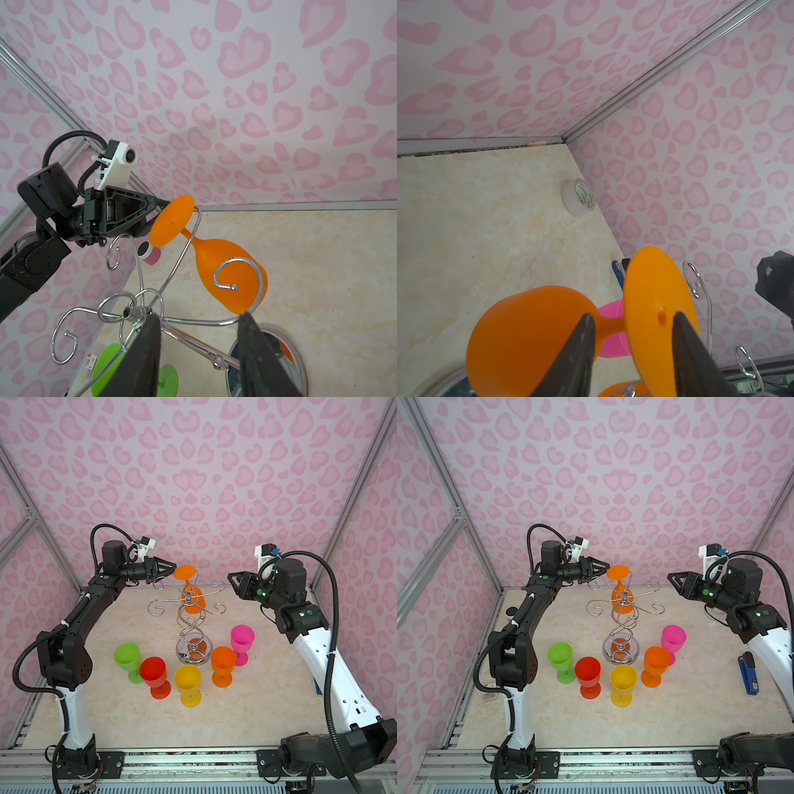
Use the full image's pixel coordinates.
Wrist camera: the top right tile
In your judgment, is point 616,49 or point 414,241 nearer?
point 414,241

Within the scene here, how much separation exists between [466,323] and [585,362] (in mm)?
352

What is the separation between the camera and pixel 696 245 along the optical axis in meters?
0.742

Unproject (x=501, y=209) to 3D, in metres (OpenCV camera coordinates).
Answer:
(-0.180, 0.021, 0.479)

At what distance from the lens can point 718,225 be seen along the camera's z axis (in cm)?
69.5

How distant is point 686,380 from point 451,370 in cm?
36.3

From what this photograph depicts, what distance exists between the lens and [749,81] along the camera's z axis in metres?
0.564

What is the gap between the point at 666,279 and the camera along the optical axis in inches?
5.30

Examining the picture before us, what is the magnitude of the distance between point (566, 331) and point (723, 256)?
735mm

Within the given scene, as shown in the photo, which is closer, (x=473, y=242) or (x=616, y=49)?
(x=473, y=242)

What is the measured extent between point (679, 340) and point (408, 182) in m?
0.431

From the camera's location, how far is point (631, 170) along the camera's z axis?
2.536 ft

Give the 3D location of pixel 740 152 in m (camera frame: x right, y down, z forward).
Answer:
(0.444, -0.131, 0.616)

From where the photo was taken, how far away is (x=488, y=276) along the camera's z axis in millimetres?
408

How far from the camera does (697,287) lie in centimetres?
77.2

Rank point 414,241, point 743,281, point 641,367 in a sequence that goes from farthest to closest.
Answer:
point 743,281, point 414,241, point 641,367

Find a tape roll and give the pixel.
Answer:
[578, 197]

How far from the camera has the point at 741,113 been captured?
0.590 m
